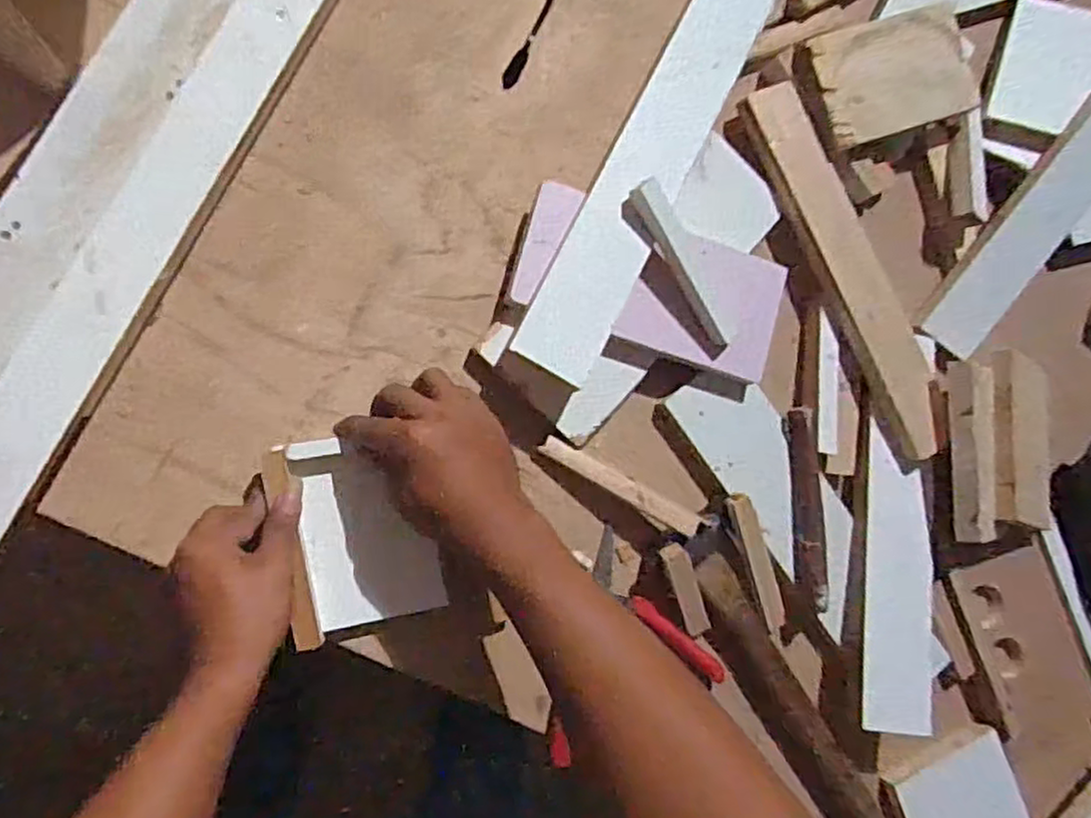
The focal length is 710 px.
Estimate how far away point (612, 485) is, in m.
0.566
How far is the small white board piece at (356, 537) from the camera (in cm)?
52.9
